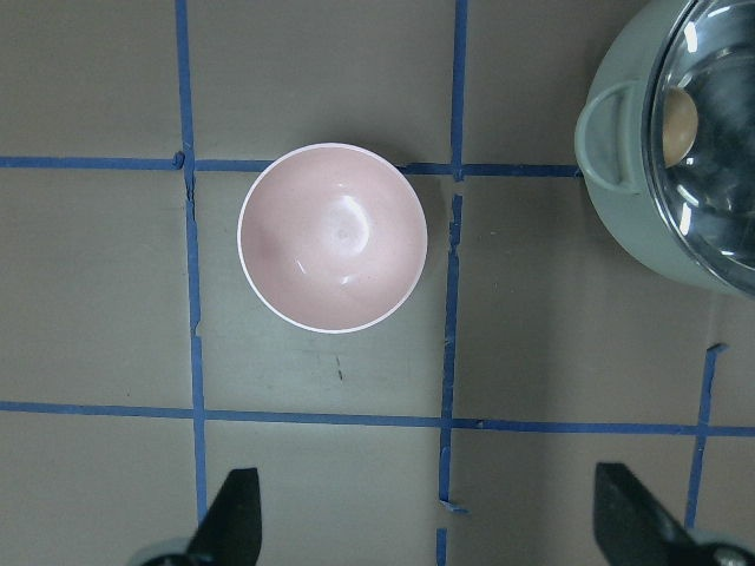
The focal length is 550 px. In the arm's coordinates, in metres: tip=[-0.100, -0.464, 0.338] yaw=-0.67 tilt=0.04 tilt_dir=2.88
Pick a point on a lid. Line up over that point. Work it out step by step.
Lid: pixel (701, 135)
Where the gripper would land: (410, 299)
Offset right in the picture ~ 0.227 m
Offset up in the picture ~ 0.134 m
Picture right, in the arm's axes = (cos(yaw), sin(yaw)) = (cos(-0.67), sin(-0.67)) = (0.784, -0.621)
Picture up, in the arm's axes = (-sin(yaw), cos(yaw)) = (0.621, 0.784)
Move = offset right * picture right + offset up * picture up = 0.227 * (0.784, -0.621) + 0.134 * (0.621, 0.784) = (0.261, -0.036) m
Target = tip + move = (-0.100, -0.464) + (0.261, -0.036) = (0.161, -0.500) m
Distance to move = sqrt(0.261**2 + (-0.036)**2) = 0.263 m
Already lined up (within 0.02 m)? 0.263 >= 0.02, so no
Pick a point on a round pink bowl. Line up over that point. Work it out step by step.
Round pink bowl: pixel (332, 236)
Where the gripper would land: (410, 299)
Offset right in the picture ~ -0.070 m
Offset up in the picture ~ 0.059 m
Picture right, in the arm's axes = (cos(yaw), sin(yaw)) = (cos(-0.67), sin(-0.67)) = (0.784, -0.621)
Picture up, in the arm's axes = (-sin(yaw), cos(yaw)) = (0.621, 0.784)
Move = offset right * picture right + offset up * picture up = -0.070 * (0.784, -0.621) + 0.059 * (0.621, 0.784) = (-0.018, 0.090) m
Target = tip + move = (-0.100, -0.464) + (-0.018, 0.090) = (-0.118, -0.374) m
Distance to move = sqrt((-0.018)**2 + 0.090**2) = 0.092 m
Already lined up (within 0.02 m)? 0.092 >= 0.02, so no
